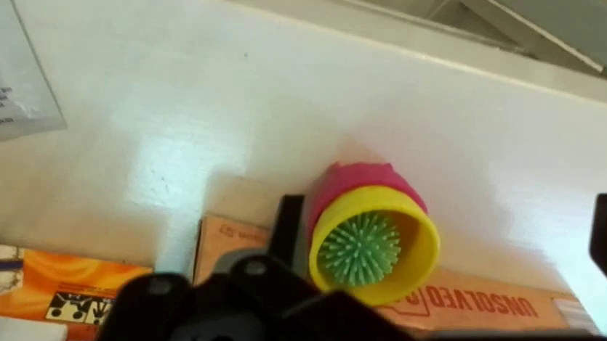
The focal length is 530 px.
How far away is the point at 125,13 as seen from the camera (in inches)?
8.95

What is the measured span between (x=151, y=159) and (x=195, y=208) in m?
0.035

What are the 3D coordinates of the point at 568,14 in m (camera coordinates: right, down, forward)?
(0.301, -0.178, 0.573)

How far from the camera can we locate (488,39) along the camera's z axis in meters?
0.721

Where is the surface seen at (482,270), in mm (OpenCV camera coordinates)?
(109, 61, 319)

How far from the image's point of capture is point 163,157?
0.265m

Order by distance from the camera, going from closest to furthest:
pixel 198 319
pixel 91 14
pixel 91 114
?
pixel 198 319 → pixel 91 14 → pixel 91 114

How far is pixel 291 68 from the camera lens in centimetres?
24.5

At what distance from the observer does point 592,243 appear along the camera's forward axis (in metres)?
0.154

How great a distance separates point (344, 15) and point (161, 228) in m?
0.144

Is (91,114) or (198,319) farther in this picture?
(91,114)

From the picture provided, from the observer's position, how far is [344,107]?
0.257 metres

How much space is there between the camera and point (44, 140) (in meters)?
0.256

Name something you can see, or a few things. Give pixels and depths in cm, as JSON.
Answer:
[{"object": "pink bowl", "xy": [367, 175], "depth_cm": 25.3}, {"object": "orange flat box", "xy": [487, 302], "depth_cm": 30.0}, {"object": "yellow bowl", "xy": [419, 252], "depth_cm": 26.0}]

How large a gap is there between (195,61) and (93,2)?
1.80 inches

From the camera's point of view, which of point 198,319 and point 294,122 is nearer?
point 198,319

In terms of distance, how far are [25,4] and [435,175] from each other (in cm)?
20.3

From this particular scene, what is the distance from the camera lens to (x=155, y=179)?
0.271 m
